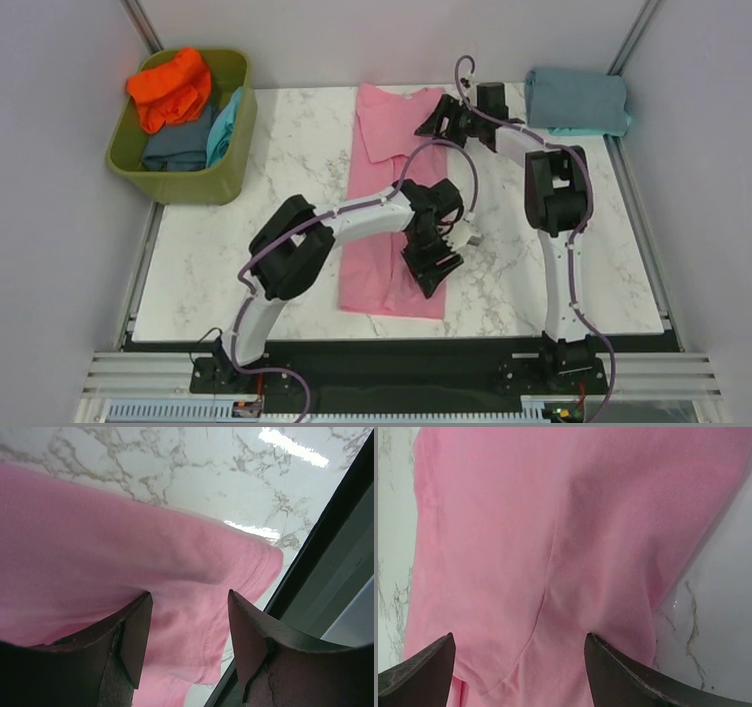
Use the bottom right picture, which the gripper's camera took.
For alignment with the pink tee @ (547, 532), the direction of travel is right.
